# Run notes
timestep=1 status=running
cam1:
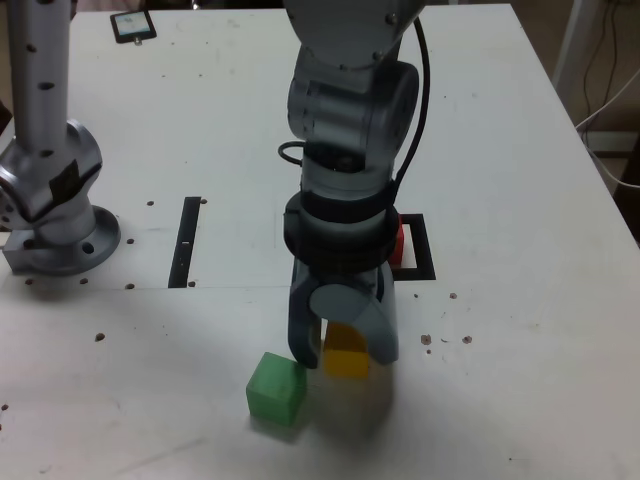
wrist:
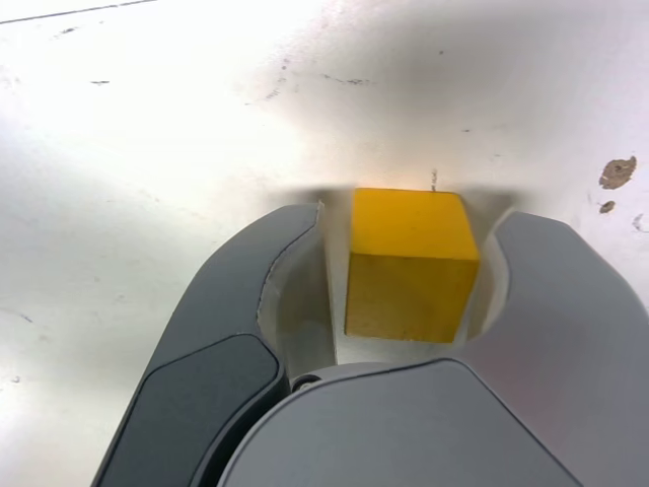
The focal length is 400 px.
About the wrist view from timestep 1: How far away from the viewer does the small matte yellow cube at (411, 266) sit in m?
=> 0.116 m
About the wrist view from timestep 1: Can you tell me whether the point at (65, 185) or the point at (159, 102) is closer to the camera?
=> The point at (159, 102)
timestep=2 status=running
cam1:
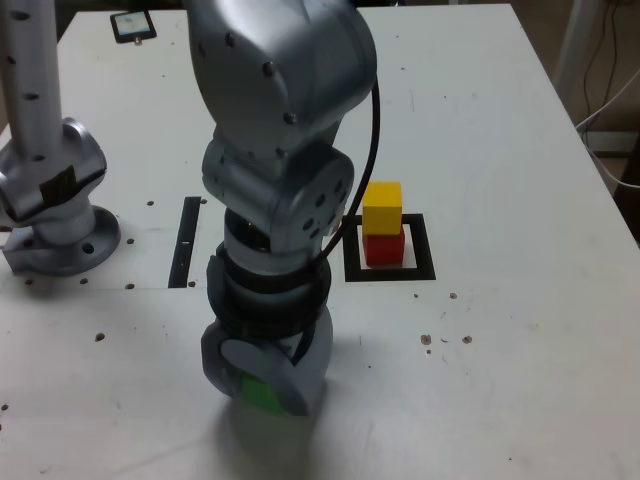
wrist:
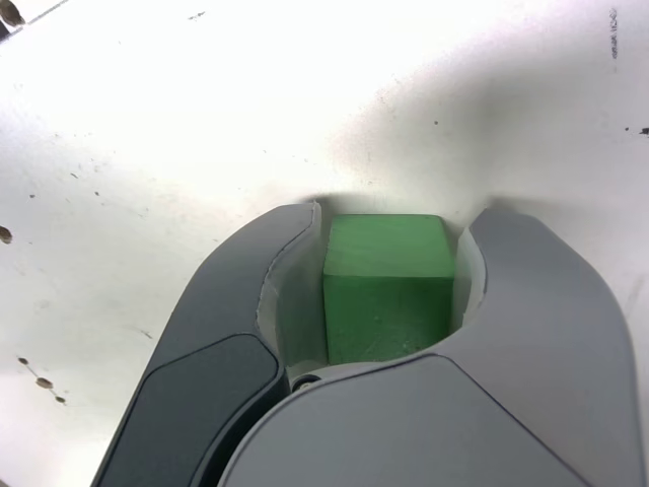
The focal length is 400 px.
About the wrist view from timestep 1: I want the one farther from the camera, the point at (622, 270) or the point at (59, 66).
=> The point at (622, 270)
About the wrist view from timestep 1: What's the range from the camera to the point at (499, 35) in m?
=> 0.117 m
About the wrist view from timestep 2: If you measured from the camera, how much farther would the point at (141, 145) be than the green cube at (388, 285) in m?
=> 0.038 m
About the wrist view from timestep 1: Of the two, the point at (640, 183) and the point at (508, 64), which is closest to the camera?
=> The point at (508, 64)
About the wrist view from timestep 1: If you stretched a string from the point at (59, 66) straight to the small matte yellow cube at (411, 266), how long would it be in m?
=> 0.134 m
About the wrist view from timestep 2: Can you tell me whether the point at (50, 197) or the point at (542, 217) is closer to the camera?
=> The point at (542, 217)
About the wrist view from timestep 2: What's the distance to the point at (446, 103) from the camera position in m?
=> 0.126 m
